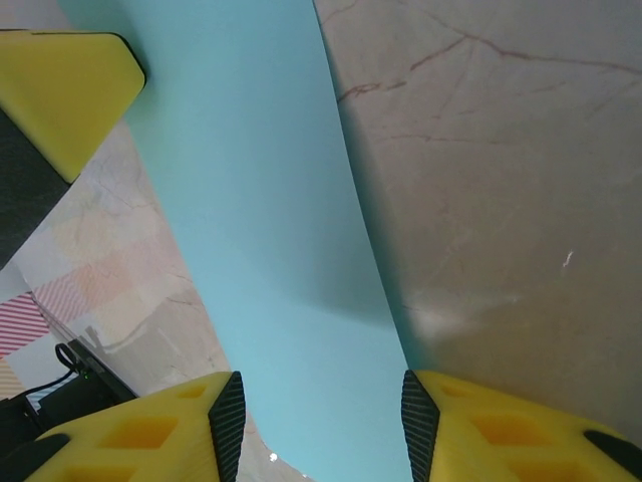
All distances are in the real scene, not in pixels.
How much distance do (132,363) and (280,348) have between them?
253 millimetres

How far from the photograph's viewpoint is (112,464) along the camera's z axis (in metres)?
0.057

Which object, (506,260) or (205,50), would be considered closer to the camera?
(506,260)

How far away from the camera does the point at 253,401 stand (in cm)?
18.3

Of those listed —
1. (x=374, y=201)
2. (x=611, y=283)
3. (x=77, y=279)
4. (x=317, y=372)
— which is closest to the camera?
(x=611, y=283)

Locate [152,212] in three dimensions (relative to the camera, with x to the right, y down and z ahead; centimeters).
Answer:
(-6.8, -1.3, 16.4)

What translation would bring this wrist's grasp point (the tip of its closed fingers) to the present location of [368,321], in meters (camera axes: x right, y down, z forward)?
(0.012, -0.015, 0.009)

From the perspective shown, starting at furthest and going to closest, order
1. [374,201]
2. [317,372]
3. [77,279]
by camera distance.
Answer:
[77,279]
[317,372]
[374,201]

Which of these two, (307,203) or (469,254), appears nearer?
(469,254)

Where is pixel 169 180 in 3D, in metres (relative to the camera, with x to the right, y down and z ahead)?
(-0.053, -0.022, 0.141)

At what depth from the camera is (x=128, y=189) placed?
17.0cm

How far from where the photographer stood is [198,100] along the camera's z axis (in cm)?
10.9

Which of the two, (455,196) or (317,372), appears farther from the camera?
(317,372)

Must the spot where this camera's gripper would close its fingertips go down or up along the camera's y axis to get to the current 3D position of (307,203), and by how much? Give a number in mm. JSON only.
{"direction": "up", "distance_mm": 45}

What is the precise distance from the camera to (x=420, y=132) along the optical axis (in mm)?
70

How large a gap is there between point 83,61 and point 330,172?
72 millimetres

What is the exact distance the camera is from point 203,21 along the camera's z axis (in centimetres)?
9.4

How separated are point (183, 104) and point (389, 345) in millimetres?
89

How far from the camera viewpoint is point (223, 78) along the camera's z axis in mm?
98

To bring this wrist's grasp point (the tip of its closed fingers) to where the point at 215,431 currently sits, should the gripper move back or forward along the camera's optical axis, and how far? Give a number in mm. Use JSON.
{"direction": "back", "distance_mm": 20}

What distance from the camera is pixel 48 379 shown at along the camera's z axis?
27.81 inches

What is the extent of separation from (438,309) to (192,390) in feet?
0.178

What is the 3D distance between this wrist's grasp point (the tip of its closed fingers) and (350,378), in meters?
0.029

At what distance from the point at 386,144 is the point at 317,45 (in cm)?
2.3

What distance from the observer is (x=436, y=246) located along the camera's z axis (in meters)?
0.078

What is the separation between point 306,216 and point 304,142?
0.064 ft

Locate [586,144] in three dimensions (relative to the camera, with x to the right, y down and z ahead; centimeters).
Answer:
(3.7, -1.4, 5.4)
